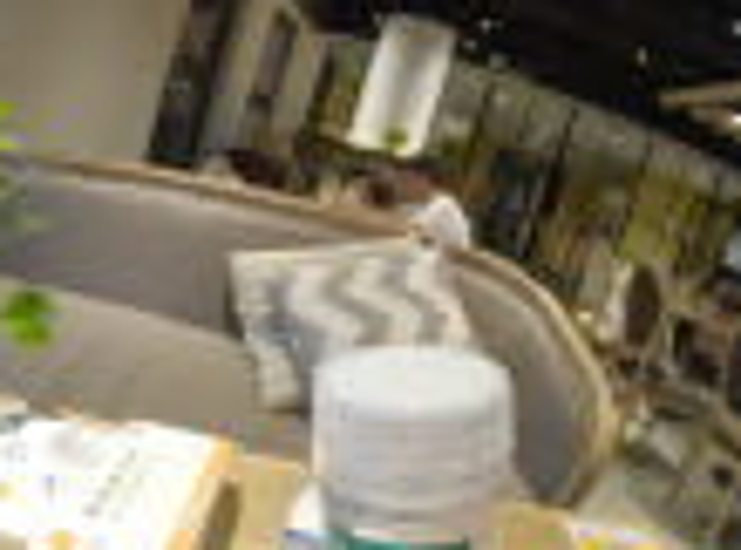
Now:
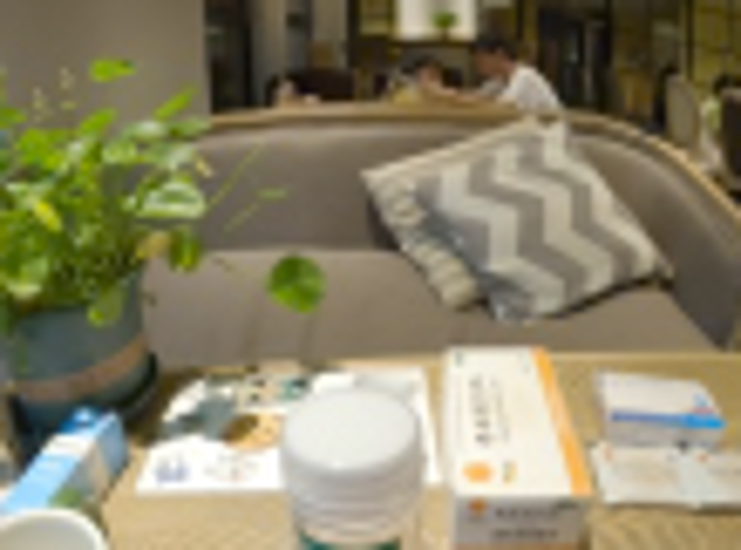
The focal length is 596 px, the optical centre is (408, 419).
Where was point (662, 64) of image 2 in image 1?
[599, 228]
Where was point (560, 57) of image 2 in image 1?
[500, 201]
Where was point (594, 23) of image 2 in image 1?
[544, 175]
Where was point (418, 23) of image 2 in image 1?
[369, 133]
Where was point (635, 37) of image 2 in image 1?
[579, 196]
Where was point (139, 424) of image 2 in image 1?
out of view
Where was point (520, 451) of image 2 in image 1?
[118, 533]
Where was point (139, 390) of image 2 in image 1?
out of view
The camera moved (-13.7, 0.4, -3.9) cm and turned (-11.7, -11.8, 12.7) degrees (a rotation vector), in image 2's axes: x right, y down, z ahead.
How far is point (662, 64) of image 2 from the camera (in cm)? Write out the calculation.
In image 1: (599, 228)
Lens distortion: too large to triangulate
Depth ≈ 482.0 cm
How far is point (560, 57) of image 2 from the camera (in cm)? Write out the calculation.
In image 1: (500, 201)
Lens distortion: too large to triangulate
Depth ≈ 493.9 cm
